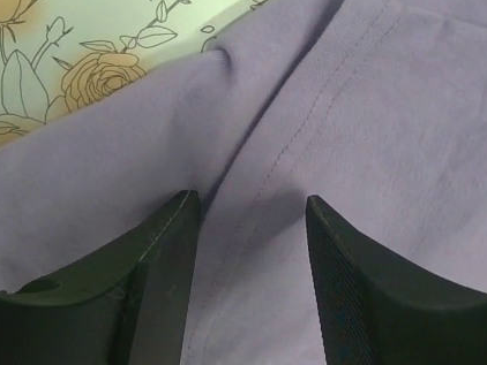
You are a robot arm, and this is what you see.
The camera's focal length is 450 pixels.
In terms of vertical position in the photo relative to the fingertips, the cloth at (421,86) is further up.
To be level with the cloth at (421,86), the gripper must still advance 3 cm.
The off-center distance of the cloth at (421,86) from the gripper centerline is 6 cm to the right.
